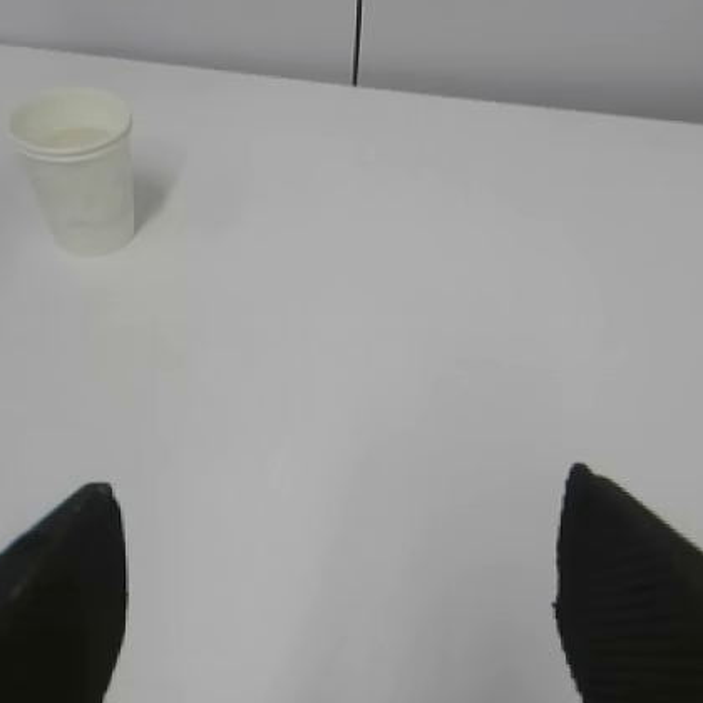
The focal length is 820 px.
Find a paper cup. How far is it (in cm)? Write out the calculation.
Pixel: (74, 171)
Opposite edges: (68, 87), (76, 253)
Size in pixels = sqrt((76 - 68)^2 + (253 - 87)^2) = 166 px
Physical size: about 9.8 cm
Distance = focal length * physical size / size in pixels = 820 * 9.8 / 166 = 48.4 cm
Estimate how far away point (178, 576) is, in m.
0.375
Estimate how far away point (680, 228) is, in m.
0.576
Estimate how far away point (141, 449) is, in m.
0.421
